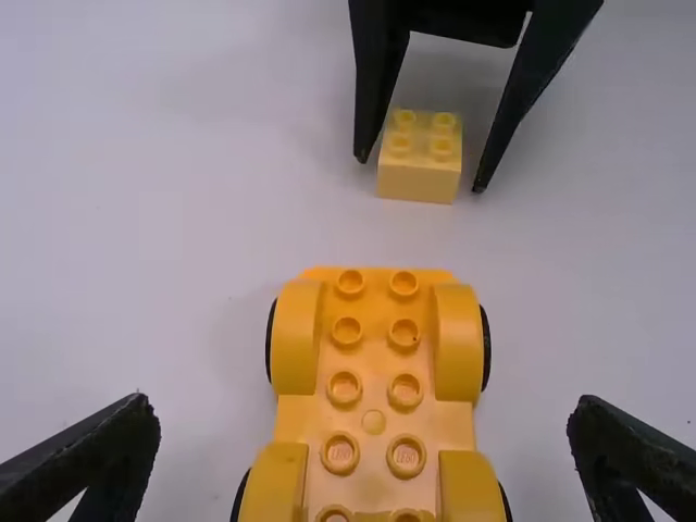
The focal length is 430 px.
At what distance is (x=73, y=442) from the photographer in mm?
70

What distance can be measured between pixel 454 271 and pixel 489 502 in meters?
0.084

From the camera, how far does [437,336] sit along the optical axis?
0.366 ft

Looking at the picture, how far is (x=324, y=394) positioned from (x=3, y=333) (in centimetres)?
12.1

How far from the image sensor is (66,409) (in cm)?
13.2

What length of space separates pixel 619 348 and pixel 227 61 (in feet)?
0.789

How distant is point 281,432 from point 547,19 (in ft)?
0.497

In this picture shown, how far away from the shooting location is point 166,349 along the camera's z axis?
14.3cm

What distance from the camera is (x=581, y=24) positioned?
0.138m

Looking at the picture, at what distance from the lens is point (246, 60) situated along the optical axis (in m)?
0.243

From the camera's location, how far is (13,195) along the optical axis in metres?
0.185

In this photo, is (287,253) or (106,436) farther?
(287,253)

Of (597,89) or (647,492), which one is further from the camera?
(597,89)

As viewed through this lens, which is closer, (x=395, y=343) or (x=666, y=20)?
(x=395, y=343)

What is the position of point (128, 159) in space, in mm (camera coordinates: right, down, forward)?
(-107, -49, 197)

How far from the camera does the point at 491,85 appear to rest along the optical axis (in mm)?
224

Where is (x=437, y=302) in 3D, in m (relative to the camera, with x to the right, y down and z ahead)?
(0.022, 0.010, 0.116)
